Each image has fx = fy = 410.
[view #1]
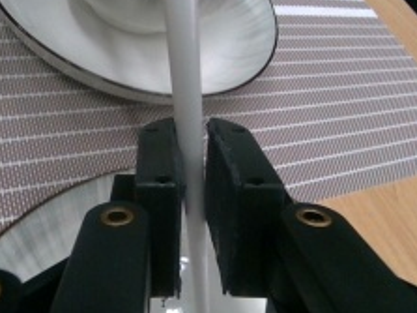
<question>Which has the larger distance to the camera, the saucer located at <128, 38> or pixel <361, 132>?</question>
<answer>pixel <361, 132></answer>
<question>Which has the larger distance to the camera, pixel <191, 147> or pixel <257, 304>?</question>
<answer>pixel <257, 304></answer>
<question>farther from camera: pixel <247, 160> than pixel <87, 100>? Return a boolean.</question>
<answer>false</answer>
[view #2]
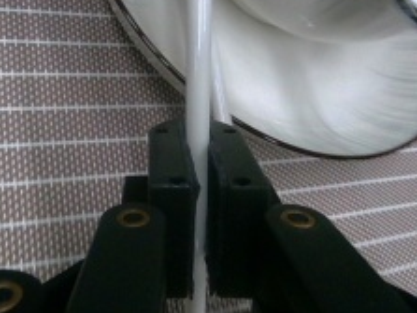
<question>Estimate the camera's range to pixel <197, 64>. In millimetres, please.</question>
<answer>~85 millimetres</answer>
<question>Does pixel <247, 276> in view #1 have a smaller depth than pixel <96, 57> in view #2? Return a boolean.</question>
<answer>true</answer>
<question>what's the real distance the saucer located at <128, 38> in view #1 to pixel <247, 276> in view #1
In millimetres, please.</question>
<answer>~188 millimetres</answer>
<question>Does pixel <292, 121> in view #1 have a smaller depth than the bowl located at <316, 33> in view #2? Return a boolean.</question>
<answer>false</answer>
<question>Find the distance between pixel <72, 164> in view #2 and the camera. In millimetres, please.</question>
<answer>~133 millimetres</answer>
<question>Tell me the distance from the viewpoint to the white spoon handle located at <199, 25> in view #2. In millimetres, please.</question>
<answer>~84 millimetres</answer>
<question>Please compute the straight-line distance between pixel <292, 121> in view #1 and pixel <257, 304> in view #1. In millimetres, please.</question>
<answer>~130 millimetres</answer>
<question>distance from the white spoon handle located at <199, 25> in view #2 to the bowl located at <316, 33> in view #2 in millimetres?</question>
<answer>~71 millimetres</answer>
